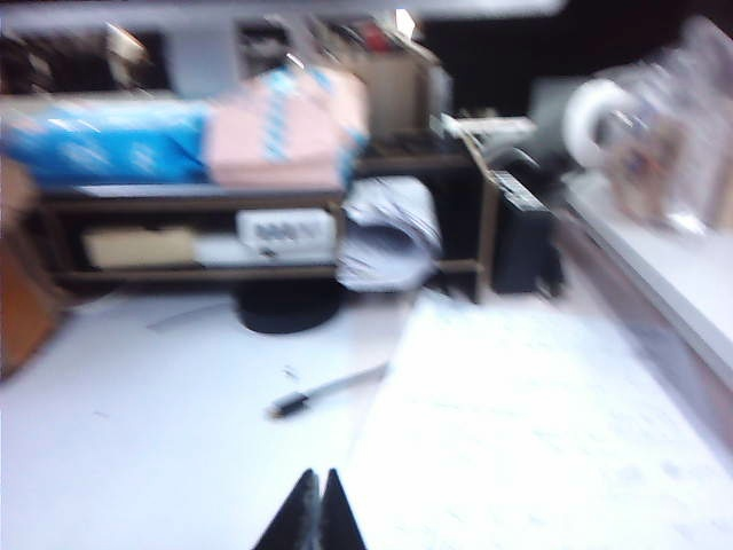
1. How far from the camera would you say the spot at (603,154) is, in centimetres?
It's roughly 53.5 cm from the lens.
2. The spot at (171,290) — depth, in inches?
It's about 20.7 in away.
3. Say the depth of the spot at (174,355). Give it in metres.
Somewhere near 0.424 m.
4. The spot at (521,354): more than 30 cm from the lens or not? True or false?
True.
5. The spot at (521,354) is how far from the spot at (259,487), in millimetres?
222 mm or so.
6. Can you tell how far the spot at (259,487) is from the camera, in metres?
Looks like 0.303 m.
